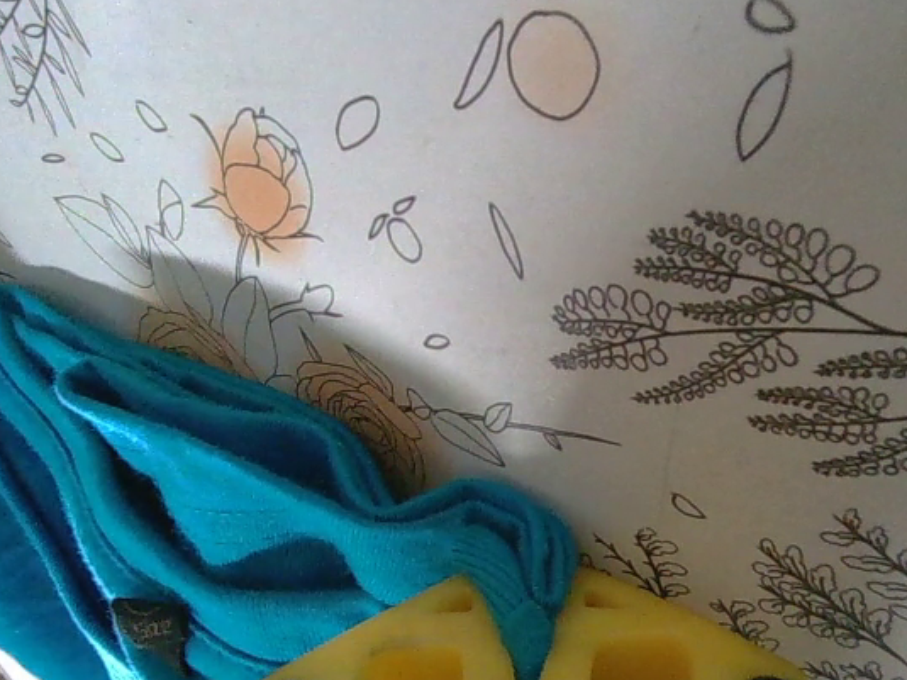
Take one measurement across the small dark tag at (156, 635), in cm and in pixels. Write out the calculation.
True size ≈ 1.0 cm
Edge pixels: (124, 635), (187, 635)
Size in the image = 187 - 124 = 63 px
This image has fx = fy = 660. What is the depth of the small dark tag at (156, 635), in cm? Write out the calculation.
Depth = focal length · true size / size in the image = 660 · 1.0 / 63 = 10.5 cm
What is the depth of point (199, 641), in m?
0.115
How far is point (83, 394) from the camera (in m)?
0.107
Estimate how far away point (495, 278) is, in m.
0.074
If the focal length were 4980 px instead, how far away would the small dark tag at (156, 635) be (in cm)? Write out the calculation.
Depth = focal length · true size / size in the image = 4980 · 1.0 / 63 = 79.0 cm
